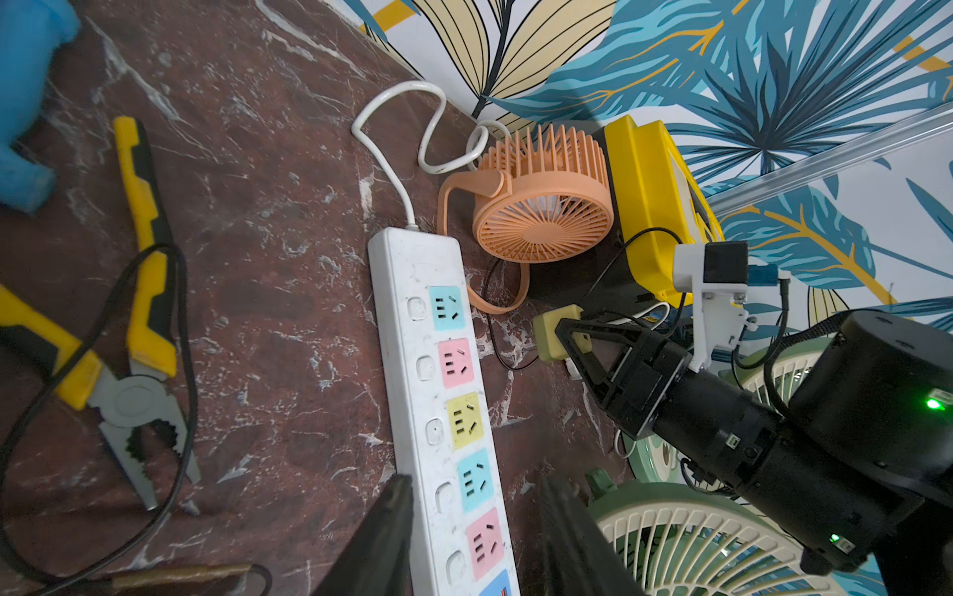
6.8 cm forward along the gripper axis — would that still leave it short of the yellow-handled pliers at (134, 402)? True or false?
False
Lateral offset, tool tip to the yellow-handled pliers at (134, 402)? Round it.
Left: 15 cm
